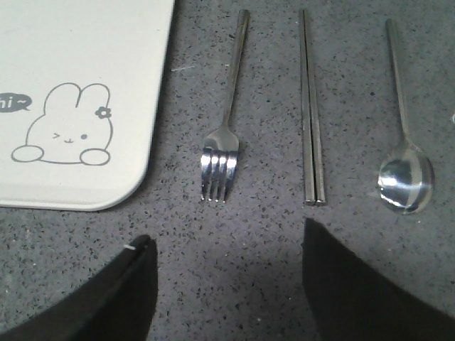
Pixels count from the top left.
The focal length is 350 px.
<question>Does the spoon at (x=407, y=174) appear somewhere other than right of the photo's centre?
A. yes B. no</question>
<answer>B.</answer>
<question>Does nudging the fork handle at (x=244, y=14) on its left side, as the camera sees it, move it farther or closer, relative to the spoon at (x=407, y=174)?
A. closer B. farther</question>
<answer>A.</answer>
<question>To tow the white plate at (x=82, y=60) toward the nearer side edge of the picture, do you pull it right?
A. no B. yes</question>
<answer>A.</answer>
